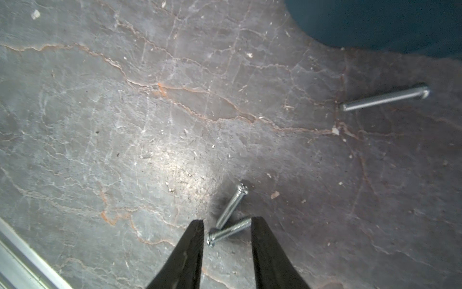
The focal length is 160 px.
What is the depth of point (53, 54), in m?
0.126
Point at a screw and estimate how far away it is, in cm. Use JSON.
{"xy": [242, 190], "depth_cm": 10.7}
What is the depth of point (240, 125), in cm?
11.0
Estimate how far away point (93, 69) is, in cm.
12.3
